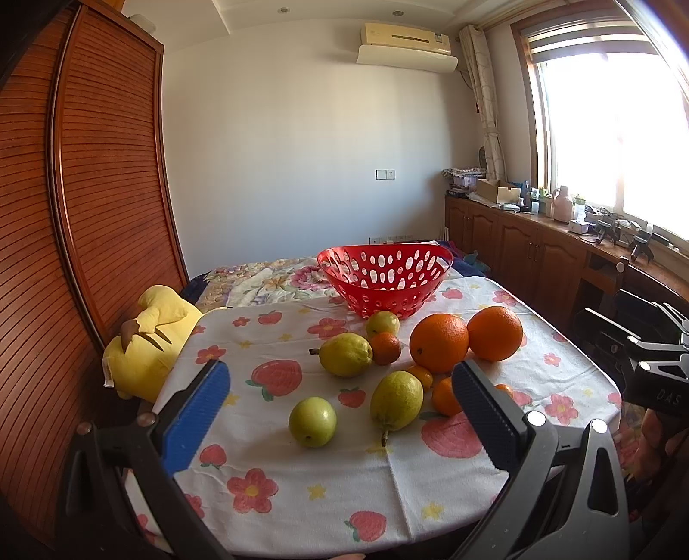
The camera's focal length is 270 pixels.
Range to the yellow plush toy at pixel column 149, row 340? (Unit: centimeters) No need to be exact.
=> 52 centimeters
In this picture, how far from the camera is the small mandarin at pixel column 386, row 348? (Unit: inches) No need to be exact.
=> 14 inches
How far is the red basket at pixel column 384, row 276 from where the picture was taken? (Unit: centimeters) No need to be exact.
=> 58 centimeters
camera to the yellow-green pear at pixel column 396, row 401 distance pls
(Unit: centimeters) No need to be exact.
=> 25 centimeters
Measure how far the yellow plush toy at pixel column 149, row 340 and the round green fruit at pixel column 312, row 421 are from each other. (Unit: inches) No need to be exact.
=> 21 inches
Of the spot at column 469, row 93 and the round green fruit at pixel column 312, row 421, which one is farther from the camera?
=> the spot at column 469, row 93
